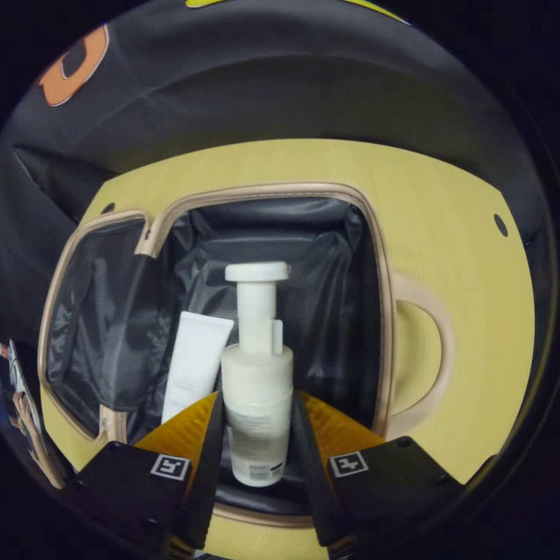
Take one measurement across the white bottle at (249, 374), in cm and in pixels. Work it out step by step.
True size ~ 3.3 cm
Opposite edges: (222, 374), (292, 374)
Size in the image = 292 - 222 = 70 px
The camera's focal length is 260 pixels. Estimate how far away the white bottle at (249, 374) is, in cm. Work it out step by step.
Depth = focal length * true size / size in the image = 260 * 3.3 / 70 = 12.3 cm
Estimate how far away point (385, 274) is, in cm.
17.9
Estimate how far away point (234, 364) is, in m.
0.113
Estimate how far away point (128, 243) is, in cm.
30.6
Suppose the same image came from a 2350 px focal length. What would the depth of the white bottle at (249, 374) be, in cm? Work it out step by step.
Depth = focal length * true size / size in the image = 2350 * 3.3 / 70 = 110.8 cm
